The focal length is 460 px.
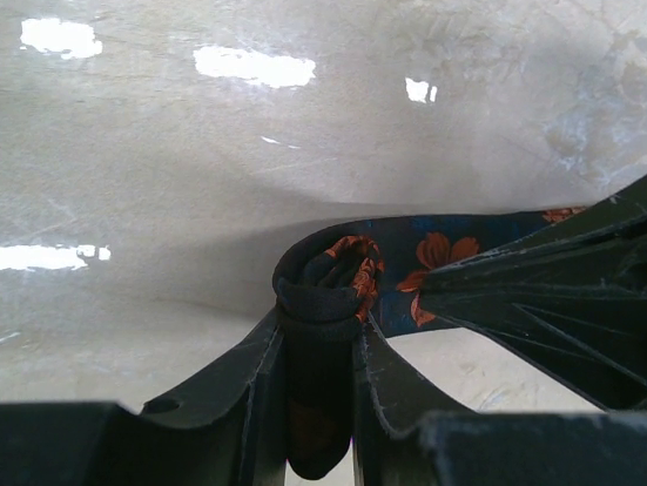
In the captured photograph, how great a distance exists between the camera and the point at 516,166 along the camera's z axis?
0.699 feet

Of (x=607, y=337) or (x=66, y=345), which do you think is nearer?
(x=607, y=337)

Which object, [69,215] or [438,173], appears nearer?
[69,215]

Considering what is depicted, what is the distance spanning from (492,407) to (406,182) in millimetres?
143

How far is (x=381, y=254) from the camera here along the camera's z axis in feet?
0.604

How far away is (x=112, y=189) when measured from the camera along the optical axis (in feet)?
0.526

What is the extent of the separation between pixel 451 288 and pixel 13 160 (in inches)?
5.94

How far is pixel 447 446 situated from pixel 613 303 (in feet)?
0.403

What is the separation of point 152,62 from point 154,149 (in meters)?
0.029

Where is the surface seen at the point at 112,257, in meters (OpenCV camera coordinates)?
(-0.075, 0.005, 0.166)

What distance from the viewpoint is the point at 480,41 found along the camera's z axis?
0.625 feet

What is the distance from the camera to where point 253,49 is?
6.41 inches

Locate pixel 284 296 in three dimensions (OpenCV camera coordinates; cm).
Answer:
(-1.0, 1.3, 11.7)

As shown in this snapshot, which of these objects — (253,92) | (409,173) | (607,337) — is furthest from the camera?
(409,173)

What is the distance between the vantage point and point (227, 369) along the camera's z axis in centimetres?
9.3

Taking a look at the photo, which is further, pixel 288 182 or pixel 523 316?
pixel 288 182

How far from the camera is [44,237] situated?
0.157 m

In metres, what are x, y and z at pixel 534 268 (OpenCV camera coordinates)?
(0.066, 0.008, 0.139)

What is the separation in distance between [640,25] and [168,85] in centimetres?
22.5

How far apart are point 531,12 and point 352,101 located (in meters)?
0.094

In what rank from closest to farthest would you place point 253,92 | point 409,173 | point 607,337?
point 607,337 → point 253,92 → point 409,173

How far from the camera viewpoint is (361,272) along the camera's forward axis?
0.140 meters

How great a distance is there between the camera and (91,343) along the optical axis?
17.1cm
